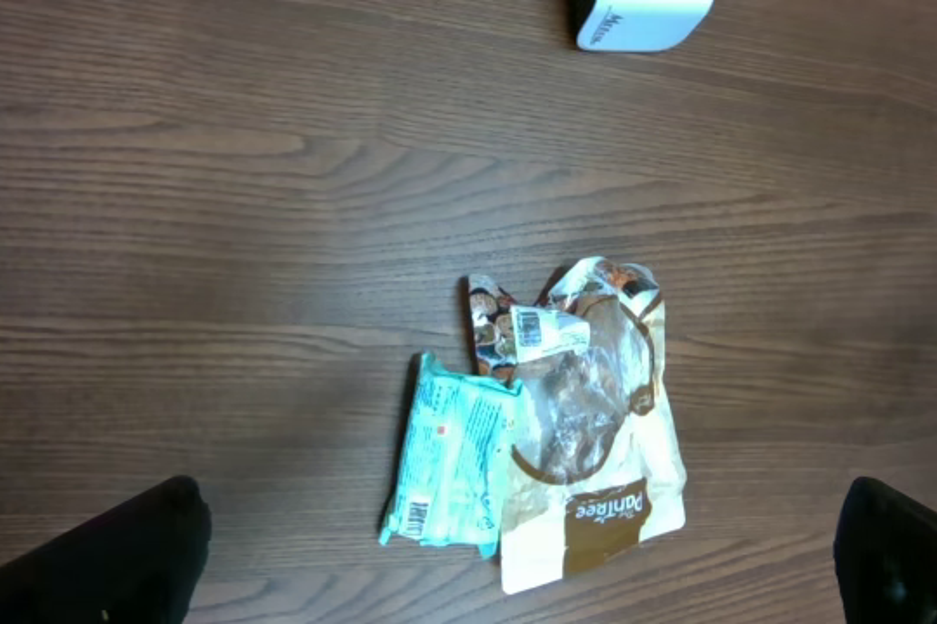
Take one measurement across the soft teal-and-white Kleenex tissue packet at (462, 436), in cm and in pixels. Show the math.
Real size ≈ 11.3 cm
Opposite edges: (438, 545), (476, 376)
Size in pixels = √((476 - 438)² + (545 - 376)²) = 173 px
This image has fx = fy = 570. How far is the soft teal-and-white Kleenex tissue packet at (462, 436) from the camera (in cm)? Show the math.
Distance = focal length × real size / size in pixels = 570 × 11.3 / 173 = 37.2 cm
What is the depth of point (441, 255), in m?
0.39
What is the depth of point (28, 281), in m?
0.32
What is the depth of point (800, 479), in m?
0.47
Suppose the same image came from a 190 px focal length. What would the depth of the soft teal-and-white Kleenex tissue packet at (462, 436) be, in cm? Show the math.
Distance = focal length × real size / size in pixels = 190 × 11.3 / 173 = 12.4 cm
